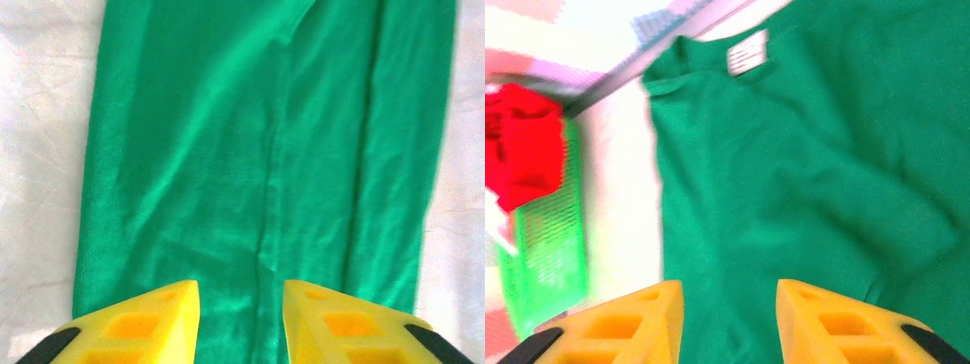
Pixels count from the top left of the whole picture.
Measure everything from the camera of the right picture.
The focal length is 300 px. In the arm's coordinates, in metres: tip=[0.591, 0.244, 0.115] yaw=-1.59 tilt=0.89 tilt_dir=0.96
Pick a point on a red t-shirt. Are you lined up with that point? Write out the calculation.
Red t-shirt: at (523, 143)
Spot straight below the gripper: (857, 245)
Offset right in the picture ≈ -0.384 m
Offset up in the picture ≈ 0.087 m
Picture right, in the arm's axes = (cos(yaw), sin(yaw)) = (cos(-1.59), sin(-1.59)) = (-0.019, -1.000)
Picture up, in the arm's axes = (-sin(yaw), cos(yaw)) = (1.000, -0.019)
Move = offset right × picture right + offset up × picture up = -0.384 × (-0.019, -1.000) + 0.087 × (1.000, -0.019) = (0.094, 0.382) m
Goal = tip + move = (0.591, 0.244) + (0.094, 0.382) = (0.685, 0.626) m
Distance to move = √(0.094² + 0.382²) = 0.393 m
Lined up (within 0.02 m)? 0.393 ≥ 0.02, so no
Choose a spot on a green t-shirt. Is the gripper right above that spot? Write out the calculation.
Green t-shirt: at (803, 175)
Spot straight below the gripper: (857, 245)
Offset right in the picture ≈ -0.031 m
Offset up in the picture ≈ 0.039 m
Picture right, in the arm's axes = (cos(yaw), sin(yaw)) = (cos(-1.59), sin(-1.59)) = (-0.019, -1.000)
Picture up, in the arm's axes = (-sin(yaw), cos(yaw)) = (1.000, -0.019)
Move = offset right × picture right + offset up × picture up = -0.031 × (-0.019, -1.000) + 0.039 × (1.000, -0.019) = (0.040, 0.030) m
Goal = tip + move = (0.591, 0.244) + (0.040, 0.030) = (0.631, 0.274) m
Distance to move = √(0.040² + 0.030²) = 0.050 m
Lined up (within 0.02 m)? 0.050 ≥ 0.02, so no
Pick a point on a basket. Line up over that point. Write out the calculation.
Basket: at (546, 257)
Spot straight below the gripper: (857, 245)
Offset right in the picture ≈ -0.430 m
Offset up in the picture ≈ -0.074 m
Picture right, in the arm's axes = (cos(yaw), sin(yaw)) = (cos(-1.59), sin(-1.59)) = (-0.019, -1.000)
Picture up, in the arm's axes = (-sin(yaw), cos(yaw)) = (1.000, -0.019)
Move = offset right × picture right + offset up × picture up = -0.430 × (-0.019, -1.000) + (-0.074) × (1.000, -0.019) = (-0.066, 0.431) m
Goal = tip + move = (0.591, 0.244) + (-0.066, 0.431) = (0.525, 0.675) m
Distance to move = √((-0.066)² + 0.431²) = 0.436 m
Already lined up (within 0.02 m)? 0.436 ≥ 0.02, so no
